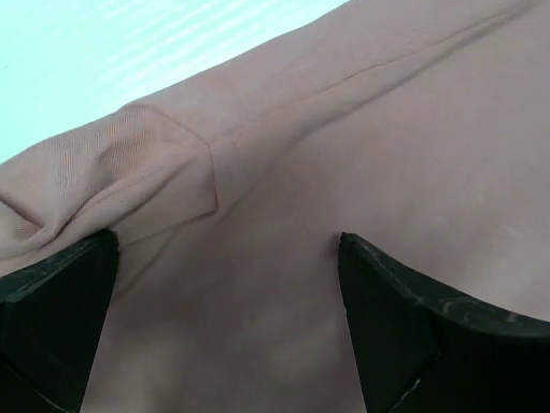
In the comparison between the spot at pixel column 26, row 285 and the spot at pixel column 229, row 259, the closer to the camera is the spot at pixel column 26, row 285.
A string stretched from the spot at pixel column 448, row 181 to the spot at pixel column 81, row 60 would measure 14.3cm.
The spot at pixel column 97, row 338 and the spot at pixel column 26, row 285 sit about 4.3cm from each other.
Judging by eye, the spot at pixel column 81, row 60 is 15.1cm from the camera.
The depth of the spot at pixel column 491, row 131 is 15.8cm.
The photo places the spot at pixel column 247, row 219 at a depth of 15.4cm.
